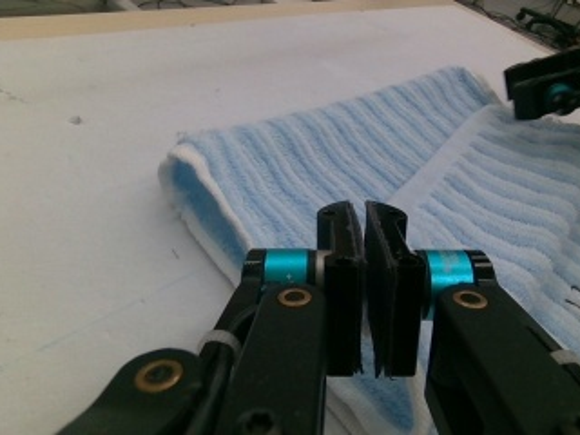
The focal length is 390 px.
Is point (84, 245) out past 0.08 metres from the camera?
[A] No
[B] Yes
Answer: [B]
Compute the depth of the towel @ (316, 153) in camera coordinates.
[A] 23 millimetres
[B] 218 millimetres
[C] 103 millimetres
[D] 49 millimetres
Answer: [B]
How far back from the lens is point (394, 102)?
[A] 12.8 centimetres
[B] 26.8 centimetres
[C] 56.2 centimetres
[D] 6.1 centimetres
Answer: [B]
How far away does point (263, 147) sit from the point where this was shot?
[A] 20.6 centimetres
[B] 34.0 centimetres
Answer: [A]
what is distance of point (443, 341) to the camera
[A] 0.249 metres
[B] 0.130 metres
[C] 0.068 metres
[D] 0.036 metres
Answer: [C]
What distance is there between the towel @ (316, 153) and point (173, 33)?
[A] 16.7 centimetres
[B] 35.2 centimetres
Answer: [A]
